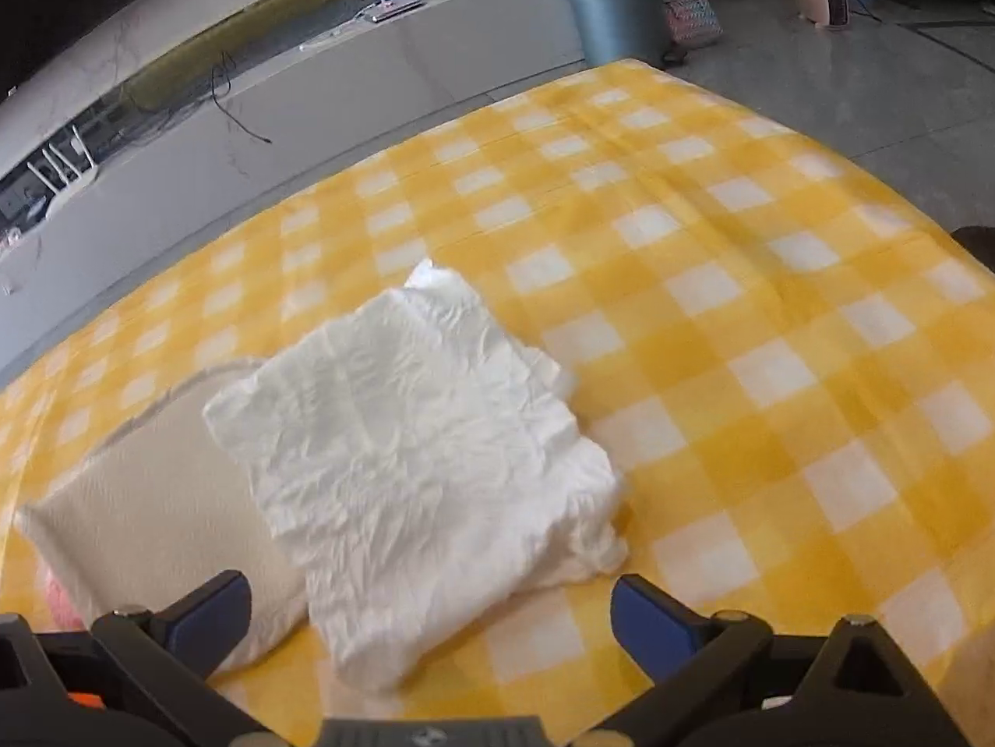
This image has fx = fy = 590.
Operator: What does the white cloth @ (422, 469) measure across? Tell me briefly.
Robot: Roughly 10.4 cm.
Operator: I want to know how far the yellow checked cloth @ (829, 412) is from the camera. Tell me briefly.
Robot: Looks like 17.6 cm.
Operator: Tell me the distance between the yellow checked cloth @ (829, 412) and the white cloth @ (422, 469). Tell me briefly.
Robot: 15.0 cm or so.
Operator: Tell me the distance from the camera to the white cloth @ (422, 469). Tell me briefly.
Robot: 19.9 cm.
